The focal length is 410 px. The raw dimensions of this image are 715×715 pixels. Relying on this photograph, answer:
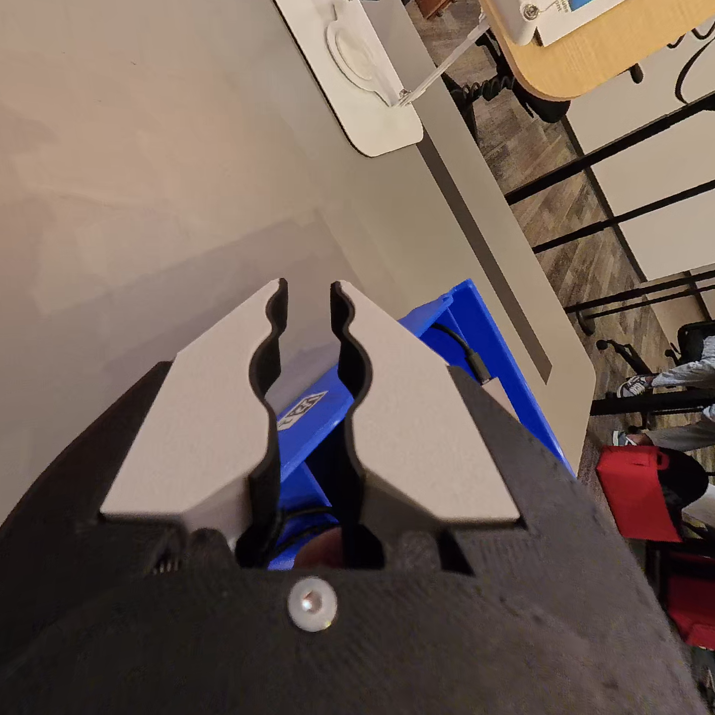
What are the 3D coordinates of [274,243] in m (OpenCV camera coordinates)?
(-0.070, -0.094, 0.315)

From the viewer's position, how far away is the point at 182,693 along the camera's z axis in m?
0.044

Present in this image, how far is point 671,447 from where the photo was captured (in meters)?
2.719

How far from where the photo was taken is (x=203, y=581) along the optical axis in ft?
0.171

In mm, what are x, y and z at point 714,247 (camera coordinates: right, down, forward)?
(3136, -1026, 3990)

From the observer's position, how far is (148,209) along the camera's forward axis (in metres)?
0.244

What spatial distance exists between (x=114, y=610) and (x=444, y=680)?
38mm

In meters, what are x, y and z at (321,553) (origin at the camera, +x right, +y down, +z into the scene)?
(-0.013, 0.062, 0.135)

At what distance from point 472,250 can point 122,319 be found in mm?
457

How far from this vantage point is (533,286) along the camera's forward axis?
2.194 feet

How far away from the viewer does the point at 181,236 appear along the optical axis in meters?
0.258

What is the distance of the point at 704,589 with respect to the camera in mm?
2781

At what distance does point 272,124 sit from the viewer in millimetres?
339

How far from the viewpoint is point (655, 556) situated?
9.380 feet
